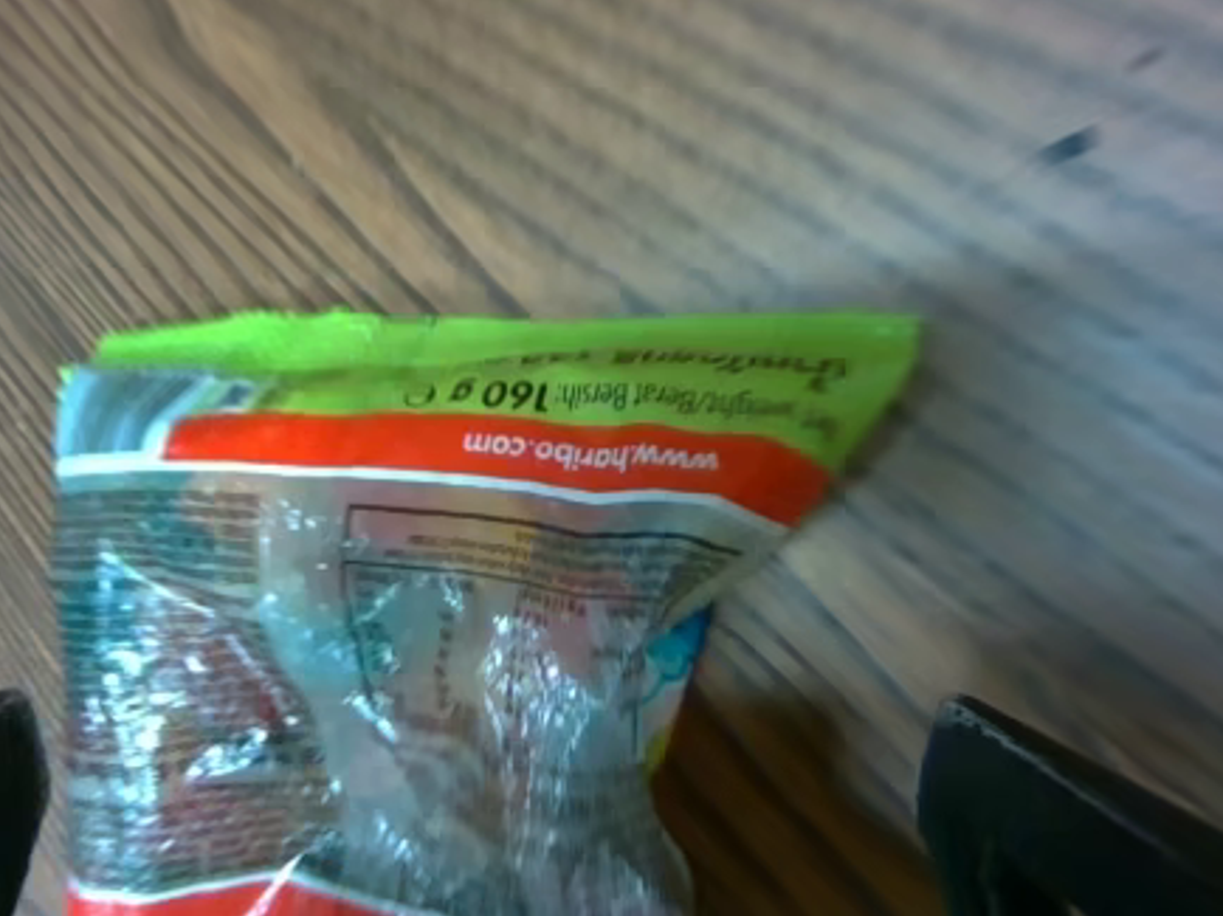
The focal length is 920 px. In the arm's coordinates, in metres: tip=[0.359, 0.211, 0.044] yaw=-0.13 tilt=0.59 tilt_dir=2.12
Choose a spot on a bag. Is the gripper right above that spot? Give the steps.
Bag: at (412, 517)
Where the gripper would land: (525, 706)
Error right in the image ≈ -0.014 m
Error up in the image ≈ 0.022 m
Image right, in the arm's axes = (cos(yaw), sin(yaw)) = (cos(-0.13), sin(-0.13)) = (0.992, -0.130)
Image up, in the arm's axes = (-sin(yaw), cos(yaw)) = (0.130, 0.992)
Move = error right × image right + error up × image up = -0.014 × (0.992, -0.130) + 0.022 × (0.130, 0.992) = (-0.011, 0.024) m
Goal = tip + move = (0.359, 0.211) + (-0.011, 0.024) = (0.348, 0.235) m
Length of the move = √((-0.011)² + 0.024²) = 0.026 m
Lined up (within 0.02 m)? 0.026 ≥ 0.02, so no
